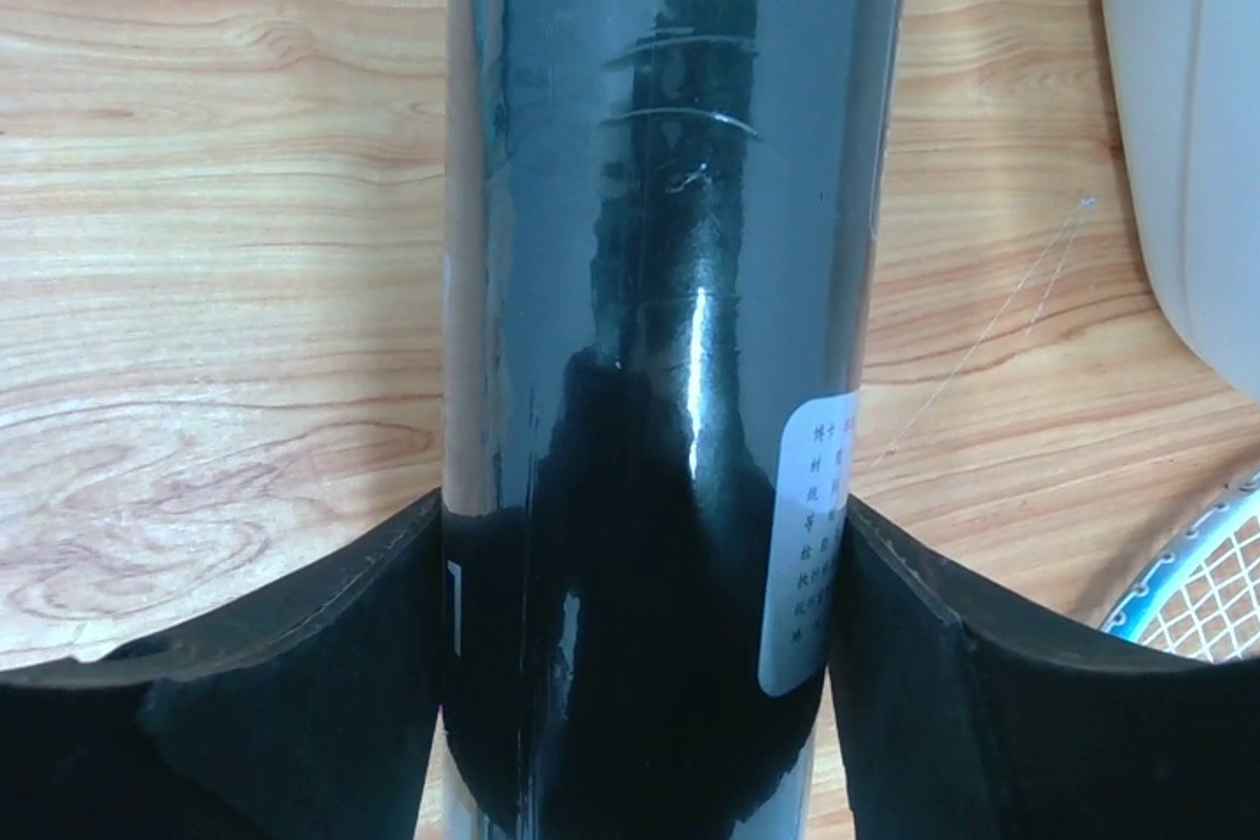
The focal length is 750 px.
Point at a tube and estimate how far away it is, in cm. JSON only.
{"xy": [667, 123], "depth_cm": 8.7}
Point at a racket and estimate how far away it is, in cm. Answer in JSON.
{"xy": [1259, 585], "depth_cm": 20.0}
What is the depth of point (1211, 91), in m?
0.134
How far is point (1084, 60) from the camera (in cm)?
16.5
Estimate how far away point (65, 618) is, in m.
0.142
